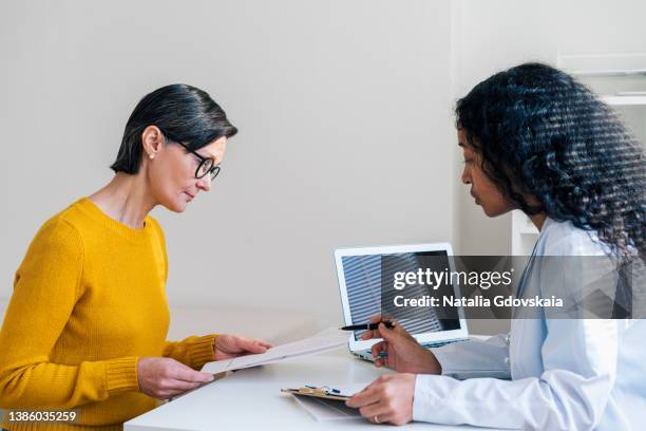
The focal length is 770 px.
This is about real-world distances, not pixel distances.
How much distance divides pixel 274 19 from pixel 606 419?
205 centimetres

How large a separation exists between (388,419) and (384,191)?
5.21ft

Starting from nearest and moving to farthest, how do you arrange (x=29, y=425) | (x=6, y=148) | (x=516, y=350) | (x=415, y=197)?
(x=516, y=350), (x=29, y=425), (x=415, y=197), (x=6, y=148)

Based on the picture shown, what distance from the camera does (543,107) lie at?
1266 millimetres

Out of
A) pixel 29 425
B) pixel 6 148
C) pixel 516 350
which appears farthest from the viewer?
pixel 6 148

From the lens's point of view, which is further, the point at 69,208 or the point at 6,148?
the point at 6,148

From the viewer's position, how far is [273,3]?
283 cm

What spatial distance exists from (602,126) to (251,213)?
5.83ft

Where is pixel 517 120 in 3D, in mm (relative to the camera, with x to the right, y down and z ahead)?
(322, -156, 1269)

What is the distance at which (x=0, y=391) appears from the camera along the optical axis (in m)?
1.38

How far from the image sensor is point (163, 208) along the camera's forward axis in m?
3.00

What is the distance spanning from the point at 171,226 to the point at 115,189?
1416 millimetres

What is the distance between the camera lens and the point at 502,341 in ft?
5.31

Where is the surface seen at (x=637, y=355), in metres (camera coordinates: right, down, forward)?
(0.48, 0.21, 1.18)

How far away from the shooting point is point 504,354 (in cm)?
155

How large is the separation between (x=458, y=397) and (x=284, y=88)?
1840 millimetres

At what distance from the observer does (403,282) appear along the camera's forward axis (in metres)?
1.93

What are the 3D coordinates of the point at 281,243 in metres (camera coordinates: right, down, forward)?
(-0.16, 0.10, 2.86)

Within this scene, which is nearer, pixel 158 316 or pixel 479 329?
pixel 158 316

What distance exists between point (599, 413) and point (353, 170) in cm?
173

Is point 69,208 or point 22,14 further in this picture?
point 22,14

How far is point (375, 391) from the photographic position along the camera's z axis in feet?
3.99

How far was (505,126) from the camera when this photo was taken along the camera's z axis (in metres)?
1.28
